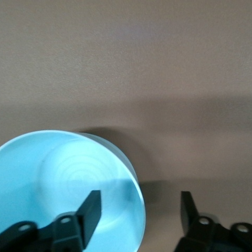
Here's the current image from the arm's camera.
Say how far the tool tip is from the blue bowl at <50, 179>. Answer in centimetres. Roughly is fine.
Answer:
about 8 cm
